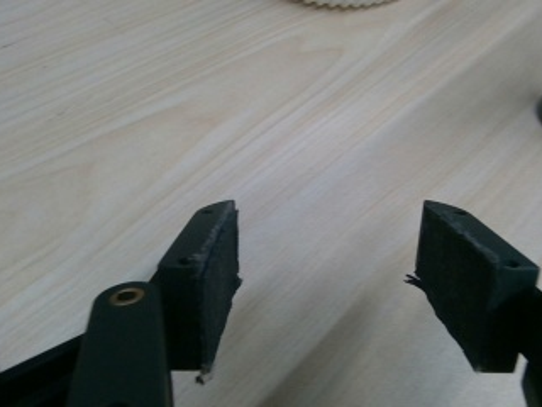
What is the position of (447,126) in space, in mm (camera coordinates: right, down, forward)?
(82, -35, 163)

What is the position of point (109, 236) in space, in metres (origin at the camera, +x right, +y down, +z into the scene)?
(-0.057, 0.012, 0.132)

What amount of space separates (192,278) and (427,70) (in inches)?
6.71

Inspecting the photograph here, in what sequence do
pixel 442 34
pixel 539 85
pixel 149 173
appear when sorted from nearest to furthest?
pixel 149 173 < pixel 539 85 < pixel 442 34

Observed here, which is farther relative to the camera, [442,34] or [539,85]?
[442,34]

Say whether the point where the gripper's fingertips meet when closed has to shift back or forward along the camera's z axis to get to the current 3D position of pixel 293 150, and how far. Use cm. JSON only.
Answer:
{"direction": "forward", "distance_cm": 4.2}

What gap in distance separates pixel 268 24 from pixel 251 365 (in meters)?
0.172

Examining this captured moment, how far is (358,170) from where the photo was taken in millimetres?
149

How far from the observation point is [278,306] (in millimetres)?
120

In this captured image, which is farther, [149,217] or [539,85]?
[539,85]

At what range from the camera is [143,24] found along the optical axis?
0.647ft

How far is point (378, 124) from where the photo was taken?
0.163 metres

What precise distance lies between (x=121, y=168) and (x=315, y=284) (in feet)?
0.288

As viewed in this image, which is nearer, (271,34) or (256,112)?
(256,112)

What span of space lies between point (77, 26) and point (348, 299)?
0.191 m

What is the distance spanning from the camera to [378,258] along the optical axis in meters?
0.129

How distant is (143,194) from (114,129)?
3.7 centimetres

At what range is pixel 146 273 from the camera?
12.5cm

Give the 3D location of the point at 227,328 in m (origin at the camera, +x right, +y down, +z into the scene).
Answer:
(-0.013, 0.039, 0.116)

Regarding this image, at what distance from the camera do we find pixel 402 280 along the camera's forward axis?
12.5 centimetres

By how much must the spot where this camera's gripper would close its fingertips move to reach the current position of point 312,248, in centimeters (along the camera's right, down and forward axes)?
(-0.3, 1.0, 1.9)

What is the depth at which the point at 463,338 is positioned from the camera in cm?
7.6

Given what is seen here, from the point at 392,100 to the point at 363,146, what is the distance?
3.4cm

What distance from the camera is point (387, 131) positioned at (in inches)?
6.33

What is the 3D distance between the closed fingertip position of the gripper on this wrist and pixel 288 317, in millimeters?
33

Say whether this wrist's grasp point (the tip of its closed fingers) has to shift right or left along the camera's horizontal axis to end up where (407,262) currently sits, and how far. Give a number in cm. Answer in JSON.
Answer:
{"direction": "right", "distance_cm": 3.1}

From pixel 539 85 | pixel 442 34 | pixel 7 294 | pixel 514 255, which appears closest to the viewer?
pixel 514 255
